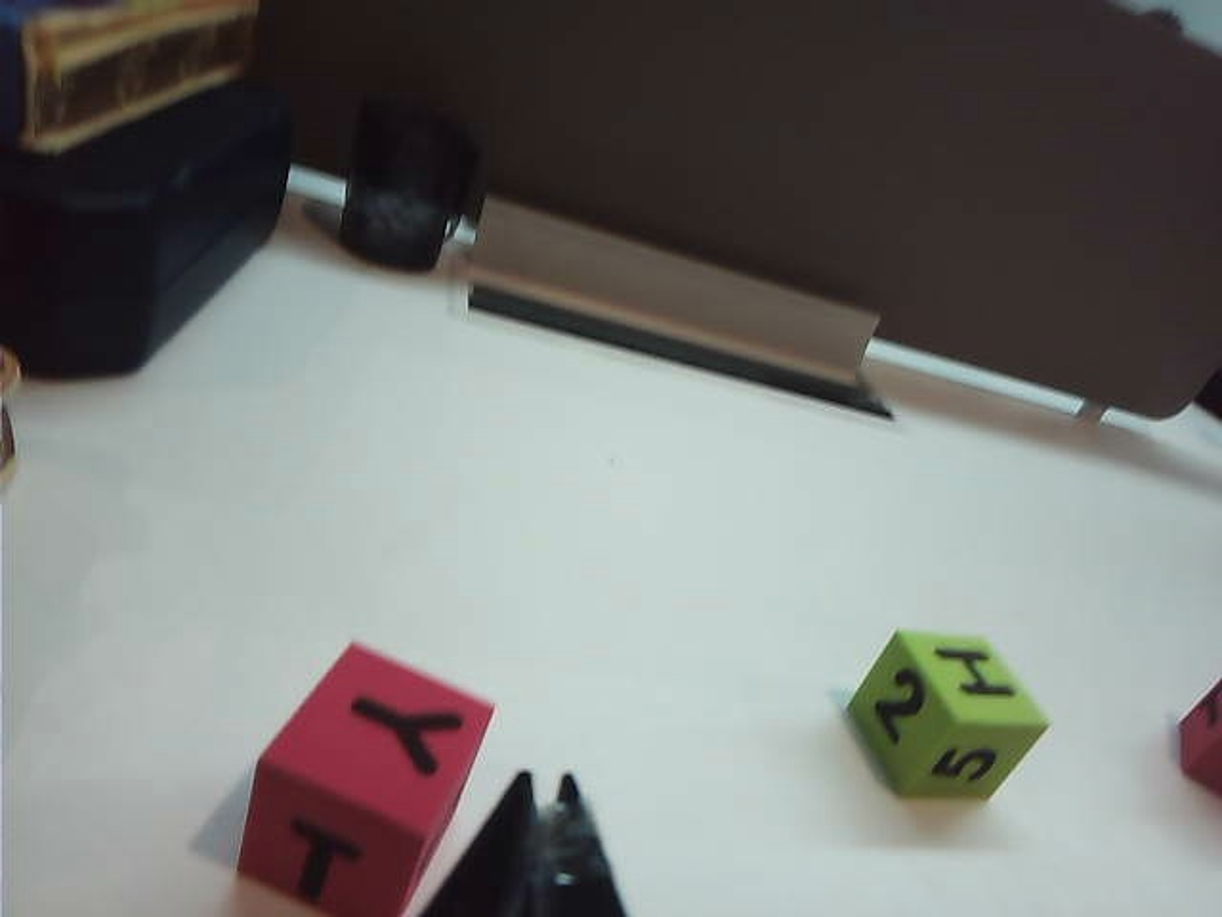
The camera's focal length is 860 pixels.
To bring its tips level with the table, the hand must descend 179 mm.
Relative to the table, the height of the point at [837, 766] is 0 mm.
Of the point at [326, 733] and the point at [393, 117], the point at [326, 733] is lower.
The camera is 259 mm above the table.
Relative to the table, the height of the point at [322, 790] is 50 mm.
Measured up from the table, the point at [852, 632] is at 0 mm.
